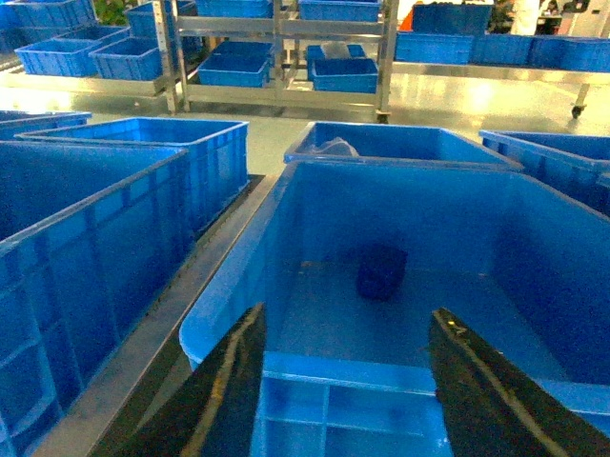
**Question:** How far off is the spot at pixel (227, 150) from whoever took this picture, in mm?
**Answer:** 823 mm

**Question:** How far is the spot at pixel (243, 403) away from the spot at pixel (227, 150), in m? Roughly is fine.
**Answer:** 0.79 m

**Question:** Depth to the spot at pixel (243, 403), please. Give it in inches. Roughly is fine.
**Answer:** 3 in

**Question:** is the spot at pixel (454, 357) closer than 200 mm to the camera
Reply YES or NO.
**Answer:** YES

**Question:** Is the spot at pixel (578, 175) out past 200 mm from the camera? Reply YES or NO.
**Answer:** YES

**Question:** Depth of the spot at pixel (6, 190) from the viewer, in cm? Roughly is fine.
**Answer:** 62 cm

